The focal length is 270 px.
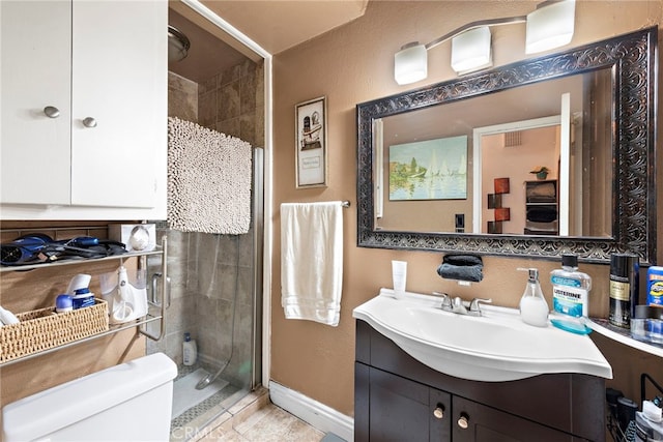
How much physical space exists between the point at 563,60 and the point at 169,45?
1.82 m

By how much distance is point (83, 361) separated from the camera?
3.32ft

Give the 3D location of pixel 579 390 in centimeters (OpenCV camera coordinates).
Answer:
(63, 43, 67)

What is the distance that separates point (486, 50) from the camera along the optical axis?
1011 mm

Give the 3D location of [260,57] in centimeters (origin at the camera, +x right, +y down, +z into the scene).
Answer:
(-45, -103, 167)

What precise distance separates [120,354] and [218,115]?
1.53 m

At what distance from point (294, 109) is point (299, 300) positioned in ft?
3.64

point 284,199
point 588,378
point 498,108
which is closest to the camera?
point 588,378

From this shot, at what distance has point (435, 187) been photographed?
117cm

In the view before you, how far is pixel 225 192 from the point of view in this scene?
4.78ft

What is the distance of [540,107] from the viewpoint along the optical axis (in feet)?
3.19

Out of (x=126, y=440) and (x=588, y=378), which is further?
(x=126, y=440)

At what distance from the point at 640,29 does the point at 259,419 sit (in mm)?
2300

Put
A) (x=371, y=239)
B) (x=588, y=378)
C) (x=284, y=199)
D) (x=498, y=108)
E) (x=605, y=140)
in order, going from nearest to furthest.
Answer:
(x=588, y=378)
(x=605, y=140)
(x=498, y=108)
(x=371, y=239)
(x=284, y=199)

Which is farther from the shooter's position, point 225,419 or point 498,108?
point 225,419

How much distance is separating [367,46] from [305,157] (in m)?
0.65

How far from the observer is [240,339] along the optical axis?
66.8 inches

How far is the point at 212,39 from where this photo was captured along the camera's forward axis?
1.58 meters

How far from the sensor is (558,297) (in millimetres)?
876

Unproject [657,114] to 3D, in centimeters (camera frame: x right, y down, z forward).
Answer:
(99, -32, 81)

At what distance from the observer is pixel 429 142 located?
1187mm

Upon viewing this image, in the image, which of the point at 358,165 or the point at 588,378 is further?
the point at 358,165

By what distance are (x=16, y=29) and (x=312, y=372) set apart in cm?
175
